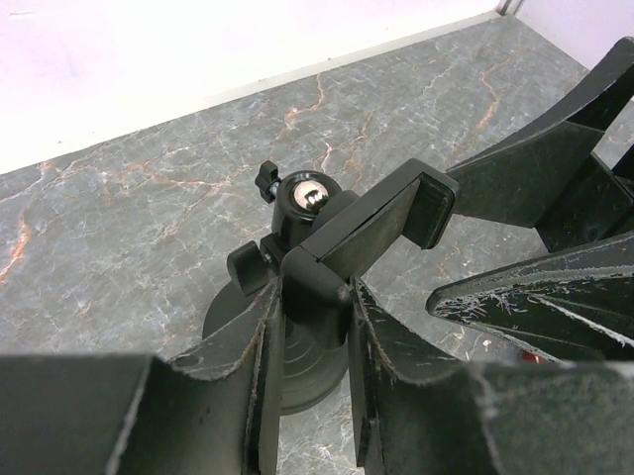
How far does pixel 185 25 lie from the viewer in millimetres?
366

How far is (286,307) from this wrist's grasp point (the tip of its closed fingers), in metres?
0.022

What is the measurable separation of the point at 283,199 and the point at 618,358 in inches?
5.59

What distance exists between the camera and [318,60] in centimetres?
50.3

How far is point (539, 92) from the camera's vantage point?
0.544m

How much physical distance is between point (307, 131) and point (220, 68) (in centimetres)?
12.0

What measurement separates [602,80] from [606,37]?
58.1 centimetres

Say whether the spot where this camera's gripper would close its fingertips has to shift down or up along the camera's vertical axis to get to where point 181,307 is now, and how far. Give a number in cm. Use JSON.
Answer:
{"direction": "down", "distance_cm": 3.4}

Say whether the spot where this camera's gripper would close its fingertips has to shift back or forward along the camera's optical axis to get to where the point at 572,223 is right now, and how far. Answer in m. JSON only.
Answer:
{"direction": "forward", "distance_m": 0.050}

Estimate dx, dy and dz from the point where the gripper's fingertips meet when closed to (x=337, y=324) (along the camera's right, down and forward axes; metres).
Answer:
(0.006, 0.007, -0.032)

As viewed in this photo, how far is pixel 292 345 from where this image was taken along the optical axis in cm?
27.4

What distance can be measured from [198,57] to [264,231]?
205 millimetres

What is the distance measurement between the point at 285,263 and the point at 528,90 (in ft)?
1.845

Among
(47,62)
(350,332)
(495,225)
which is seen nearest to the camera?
(350,332)

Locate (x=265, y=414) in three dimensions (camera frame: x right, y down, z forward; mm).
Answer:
(-13, 39, 85)

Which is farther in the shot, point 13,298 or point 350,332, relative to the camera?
point 13,298

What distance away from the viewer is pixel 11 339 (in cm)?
26.2

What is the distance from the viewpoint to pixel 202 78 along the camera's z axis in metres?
0.421

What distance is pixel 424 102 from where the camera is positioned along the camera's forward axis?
0.482 meters

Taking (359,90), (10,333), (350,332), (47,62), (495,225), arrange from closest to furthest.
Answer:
1. (350,332)
2. (10,333)
3. (47,62)
4. (495,225)
5. (359,90)

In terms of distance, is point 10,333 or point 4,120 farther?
point 4,120

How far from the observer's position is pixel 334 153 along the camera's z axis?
408 mm

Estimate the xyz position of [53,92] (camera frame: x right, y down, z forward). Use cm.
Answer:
(-23.6, -12.9, 33.7)

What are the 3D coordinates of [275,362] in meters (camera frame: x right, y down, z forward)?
(-0.012, 0.032, 0.101)

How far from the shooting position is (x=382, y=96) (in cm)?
47.3

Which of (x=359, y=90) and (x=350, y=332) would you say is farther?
(x=359, y=90)

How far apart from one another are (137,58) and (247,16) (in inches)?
4.72
